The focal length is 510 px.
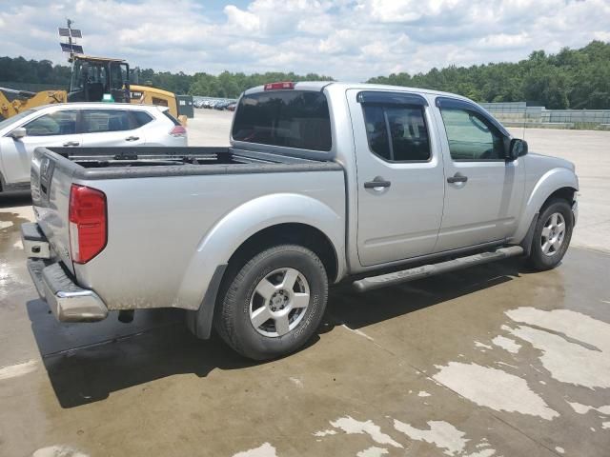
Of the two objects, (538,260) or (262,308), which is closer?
(262,308)

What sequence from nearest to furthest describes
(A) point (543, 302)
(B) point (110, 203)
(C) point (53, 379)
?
(B) point (110, 203), (C) point (53, 379), (A) point (543, 302)

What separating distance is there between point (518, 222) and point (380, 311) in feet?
6.12

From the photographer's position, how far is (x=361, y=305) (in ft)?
15.9

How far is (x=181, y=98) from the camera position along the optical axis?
43.4 m

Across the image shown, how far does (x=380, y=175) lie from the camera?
3994mm

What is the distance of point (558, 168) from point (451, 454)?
13.1ft

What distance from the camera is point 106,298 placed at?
2.98 meters

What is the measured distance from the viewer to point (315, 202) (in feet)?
12.0

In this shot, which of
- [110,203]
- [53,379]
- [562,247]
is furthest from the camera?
[562,247]

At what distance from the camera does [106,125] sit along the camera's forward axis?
29.1 feet

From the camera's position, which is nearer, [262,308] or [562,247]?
[262,308]

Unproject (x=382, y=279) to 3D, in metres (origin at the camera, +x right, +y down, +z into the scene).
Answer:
(0.62, 0.41, 4.12)

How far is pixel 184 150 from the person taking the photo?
16.5 feet

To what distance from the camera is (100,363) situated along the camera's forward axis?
361cm

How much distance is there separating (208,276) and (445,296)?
2.76m

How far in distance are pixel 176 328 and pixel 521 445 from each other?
2.67m

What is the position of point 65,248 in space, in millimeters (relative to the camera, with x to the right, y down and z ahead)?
(-1482, 127, 3170)

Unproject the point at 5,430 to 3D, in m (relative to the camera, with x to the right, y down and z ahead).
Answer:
(-1.66, 1.12, 2.83)

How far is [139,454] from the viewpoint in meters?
2.67

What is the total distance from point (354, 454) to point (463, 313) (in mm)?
2304

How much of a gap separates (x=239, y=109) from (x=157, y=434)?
3304mm

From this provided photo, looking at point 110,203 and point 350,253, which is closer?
point 110,203
